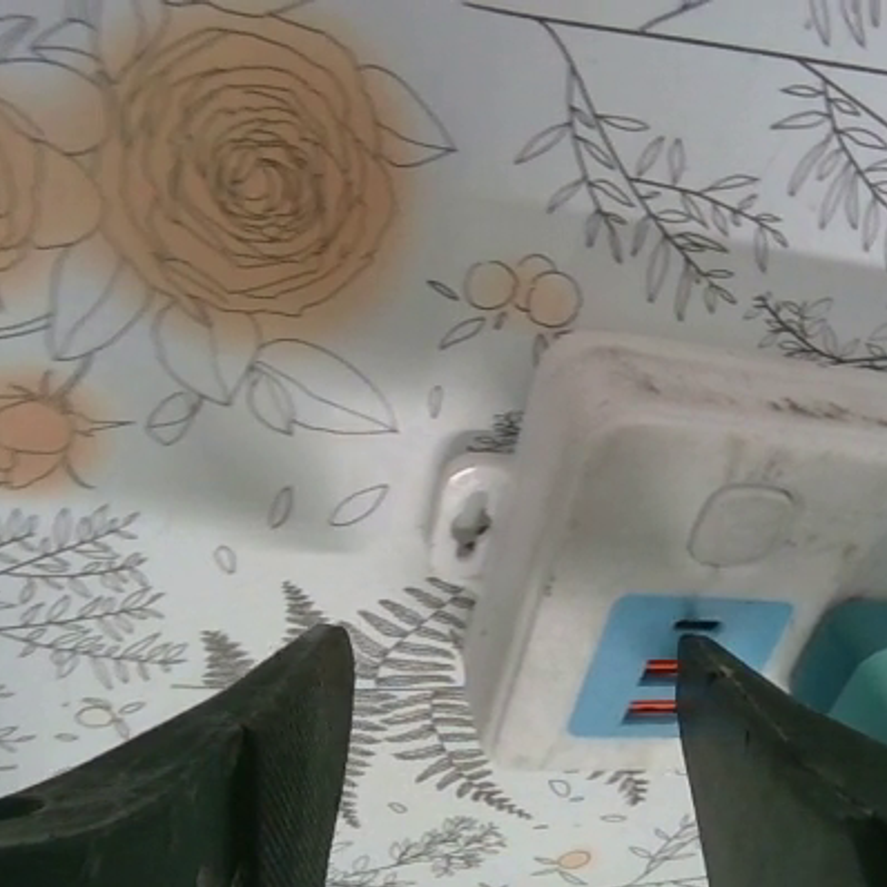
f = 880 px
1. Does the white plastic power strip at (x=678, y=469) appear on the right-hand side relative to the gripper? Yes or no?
yes
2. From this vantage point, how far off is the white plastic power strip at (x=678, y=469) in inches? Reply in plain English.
The white plastic power strip at (x=678, y=469) has a depth from the camera of 5.0 in.
